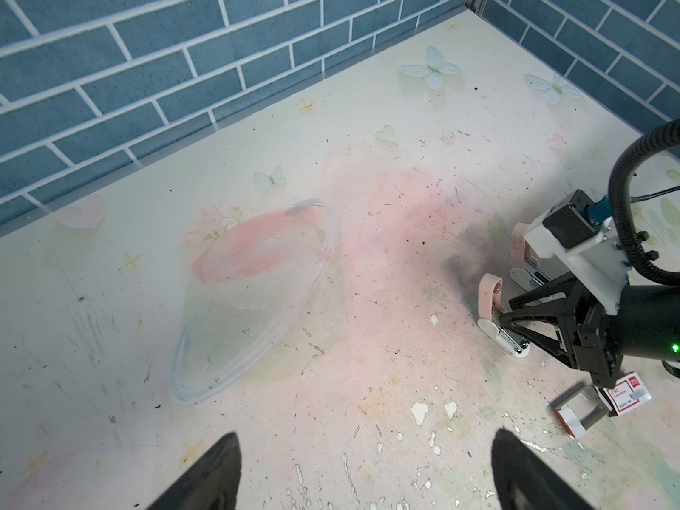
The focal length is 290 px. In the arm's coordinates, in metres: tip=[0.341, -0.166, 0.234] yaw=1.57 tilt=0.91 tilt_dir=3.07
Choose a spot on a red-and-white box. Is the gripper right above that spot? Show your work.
Red-and-white box: at (627, 393)
Going straight down, the gripper lands at: (341, 428)
Gap right in the image ≈ 0.328 m
Gap up in the image ≈ 0.031 m
Image right, in the arm's axes = (cos(yaw), sin(yaw)) = (cos(1.57), sin(1.57)) = (0.001, 1.000)
Image up, in the arm's axes = (-sin(yaw), cos(yaw)) = (-1.000, 0.001)
Move = gap right * image right + gap up * image up = 0.328 * (0.001, 1.000) + 0.031 * (-1.000, 0.001) = (-0.031, 0.328) m
Goal = tip + move = (0.341, -0.166) + (-0.031, 0.328) = (0.310, 0.162) m
Distance to move = sqrt((-0.031)^2 + 0.328^2) = 0.329 m
Lined up (within 0.02 m)? 0.329 >= 0.02, so no
